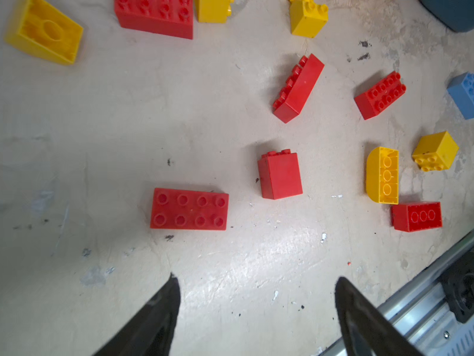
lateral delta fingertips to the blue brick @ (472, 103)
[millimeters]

right 346 mm

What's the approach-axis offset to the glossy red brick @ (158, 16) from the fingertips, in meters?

0.157 m

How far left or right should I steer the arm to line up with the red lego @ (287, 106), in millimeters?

right 32 mm

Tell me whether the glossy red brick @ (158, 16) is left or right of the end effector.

left

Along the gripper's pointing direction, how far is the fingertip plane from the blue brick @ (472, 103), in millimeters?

261 mm

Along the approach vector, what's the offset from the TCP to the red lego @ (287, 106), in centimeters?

14.5 cm

